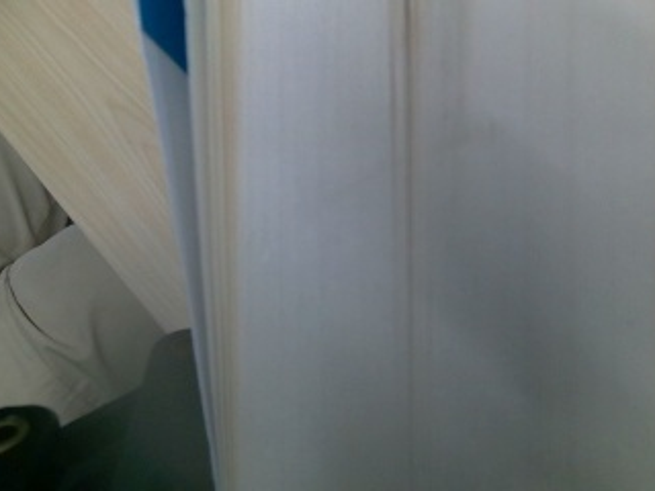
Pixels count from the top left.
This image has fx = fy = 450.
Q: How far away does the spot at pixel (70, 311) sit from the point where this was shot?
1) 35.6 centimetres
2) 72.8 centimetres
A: 1) 35.6 centimetres
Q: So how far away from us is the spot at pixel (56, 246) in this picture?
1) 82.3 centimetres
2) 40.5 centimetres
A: 2) 40.5 centimetres
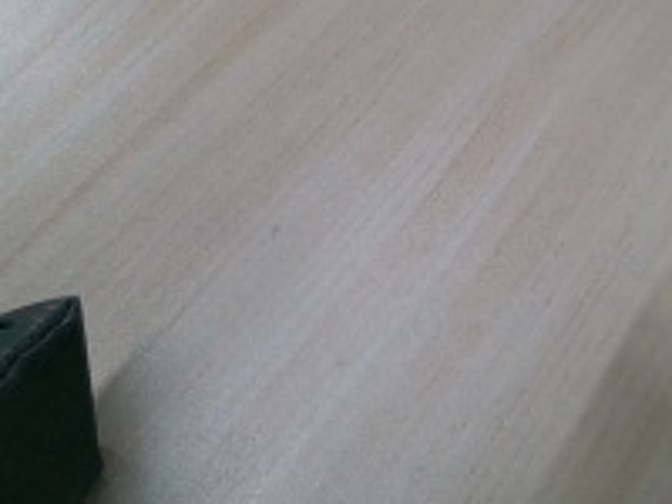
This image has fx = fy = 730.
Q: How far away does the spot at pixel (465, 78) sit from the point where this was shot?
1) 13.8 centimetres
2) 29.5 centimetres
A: 1) 13.8 centimetres
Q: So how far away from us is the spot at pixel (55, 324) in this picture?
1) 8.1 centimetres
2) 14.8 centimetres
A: 1) 8.1 centimetres
